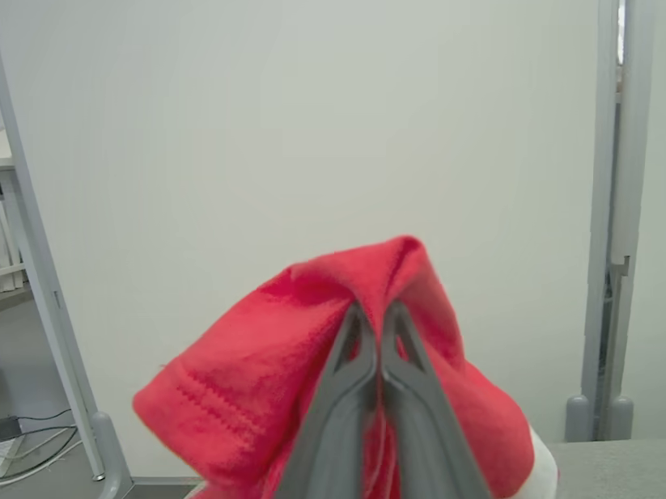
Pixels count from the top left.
Q: What is the depth value of the spot at pixel (55, 404)?
A: 1521 millimeters.
Q: Is the spot at pixel (113, 463) less than 400 millimeters out from the lens? Yes or no?
A: No.
Q: Would you say the spot at pixel (298, 91) or the spot at pixel (81, 309) is farther from the camera?
A: The spot at pixel (81, 309).
Q: What's the z-distance of the spot at pixel (600, 366) from the camera?
A: 659 millimeters.
Q: How far does the camera sit from the spot at pixel (599, 154)?
A: 587 millimeters.
